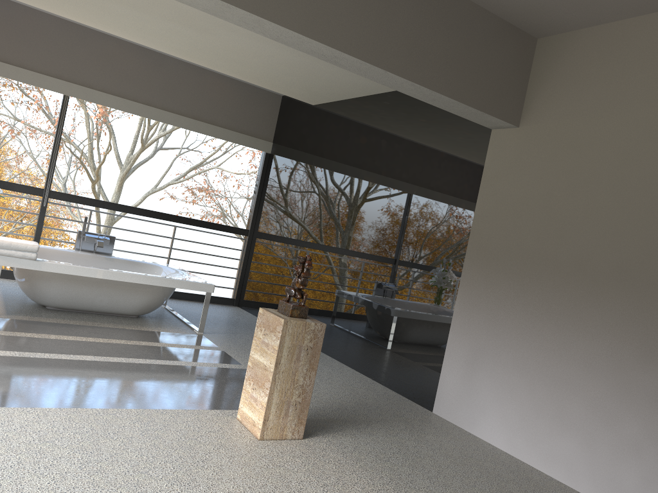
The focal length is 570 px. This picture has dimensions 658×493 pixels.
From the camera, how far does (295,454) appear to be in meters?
3.12

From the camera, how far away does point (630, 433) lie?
128 inches

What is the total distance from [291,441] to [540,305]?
1.91m

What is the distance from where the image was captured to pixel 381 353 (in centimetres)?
521

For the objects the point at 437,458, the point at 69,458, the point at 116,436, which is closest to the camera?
the point at 69,458

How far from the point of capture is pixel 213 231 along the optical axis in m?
9.51

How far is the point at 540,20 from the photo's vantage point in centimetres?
400

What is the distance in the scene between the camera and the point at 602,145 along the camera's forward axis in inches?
146

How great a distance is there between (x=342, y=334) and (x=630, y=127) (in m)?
3.25

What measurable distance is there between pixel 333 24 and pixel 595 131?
73.6 inches

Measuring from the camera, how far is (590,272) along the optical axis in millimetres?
3634

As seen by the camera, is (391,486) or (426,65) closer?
(391,486)

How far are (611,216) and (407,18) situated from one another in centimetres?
180

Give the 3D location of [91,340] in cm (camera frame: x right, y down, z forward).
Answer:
(-191, 80, 458)

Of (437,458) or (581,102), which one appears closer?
(437,458)

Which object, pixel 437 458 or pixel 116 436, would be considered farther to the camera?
pixel 437 458

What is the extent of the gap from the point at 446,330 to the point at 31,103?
17.6 meters

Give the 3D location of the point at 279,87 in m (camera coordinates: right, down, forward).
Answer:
(-0.57, -1.77, 6.58)

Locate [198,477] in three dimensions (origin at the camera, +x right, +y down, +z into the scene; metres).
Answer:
(-0.60, 1.09, 2.61)

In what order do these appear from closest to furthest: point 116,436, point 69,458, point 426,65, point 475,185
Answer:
point 69,458
point 116,436
point 426,65
point 475,185

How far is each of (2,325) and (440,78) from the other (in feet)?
12.5

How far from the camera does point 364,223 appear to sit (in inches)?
227

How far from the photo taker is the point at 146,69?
693 centimetres
